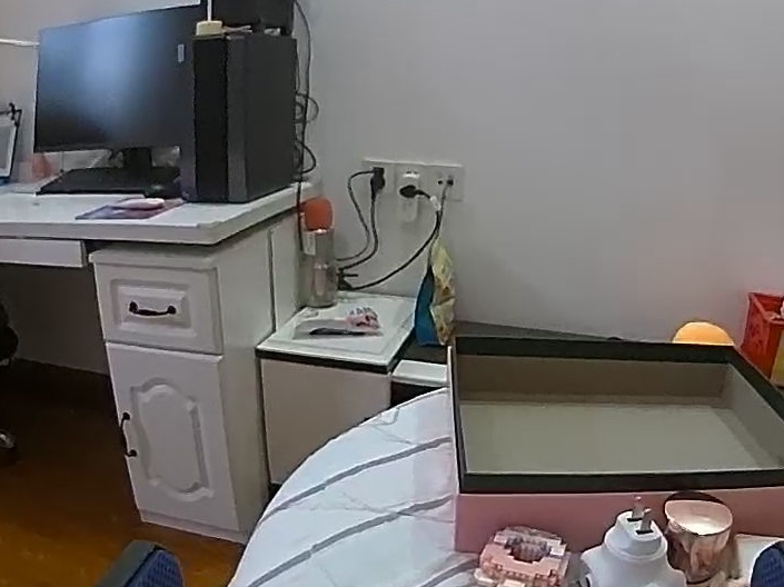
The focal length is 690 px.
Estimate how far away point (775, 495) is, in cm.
43.1
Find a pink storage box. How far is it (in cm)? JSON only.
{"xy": [566, 431], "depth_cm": 58.5}
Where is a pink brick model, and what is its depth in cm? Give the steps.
Location: (523, 567)
Opposite edges: (479, 559), (565, 578)
Apparent size = sqrt((565 - 479)^2 + (578 - 559)^2) = 88 px
Real size ≈ 5.2 cm
Depth = focal length * real size / apparent size = 690 * 5.2 / 88 = 40.8 cm
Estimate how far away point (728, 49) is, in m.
1.421
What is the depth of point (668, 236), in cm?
160.2
